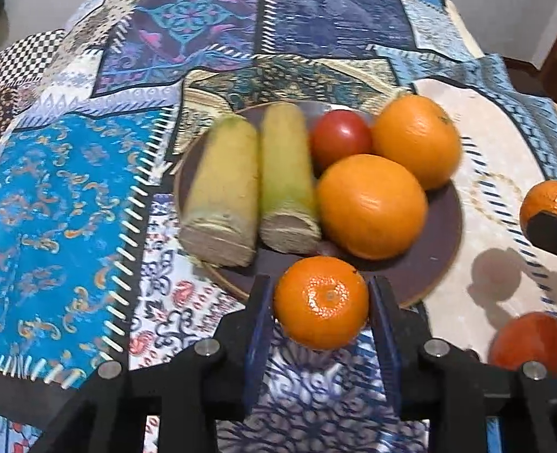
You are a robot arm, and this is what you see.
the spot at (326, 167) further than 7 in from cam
Yes
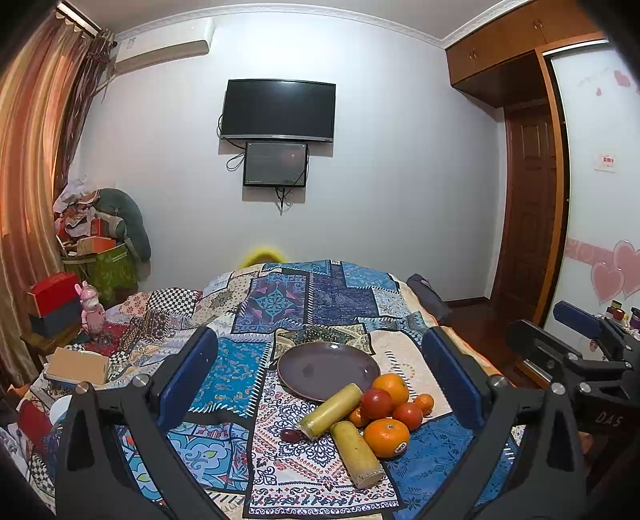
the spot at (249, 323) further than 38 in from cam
No
